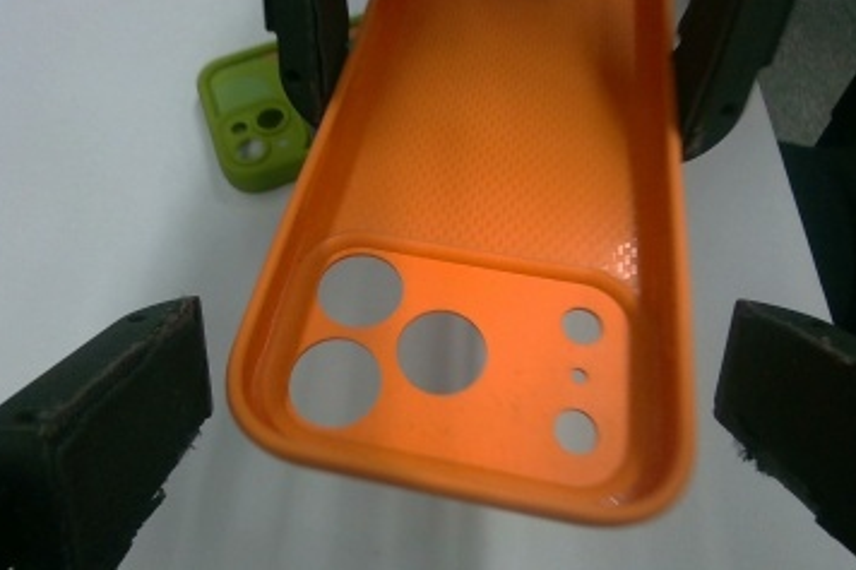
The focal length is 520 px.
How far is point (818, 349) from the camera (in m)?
0.069
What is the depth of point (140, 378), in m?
0.067
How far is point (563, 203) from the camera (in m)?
0.110
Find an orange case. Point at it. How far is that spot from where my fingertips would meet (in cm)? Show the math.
Where the fingertips would meet: pixel (460, 316), depth ≈ 11.4 cm
Orange case: pixel (496, 169), depth ≈ 11.5 cm
Forward = object depth − fingertip depth = 11.5 − 11.4 = 0.1 cm
Right of the fingertips ≈ 0.8 cm
Down from the fingertips ≈ -3.2 cm
Straight-line distance = √(forward² + right² + down²) = √(0.1² + 0.8² + (-3.2)²) = 3.3 cm
